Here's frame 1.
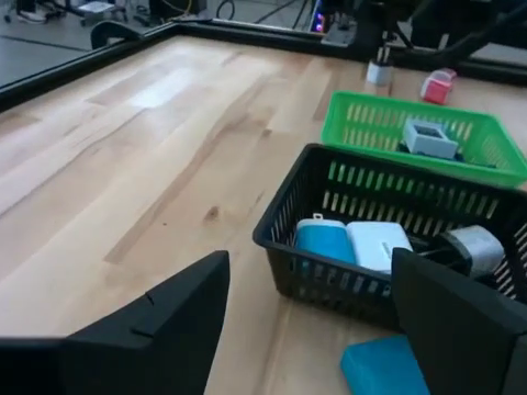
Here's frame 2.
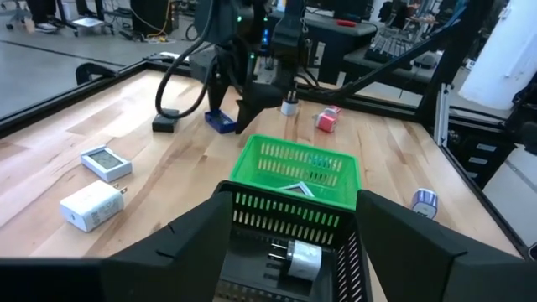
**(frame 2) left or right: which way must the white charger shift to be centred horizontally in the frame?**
right

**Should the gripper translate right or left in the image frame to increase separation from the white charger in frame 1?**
left

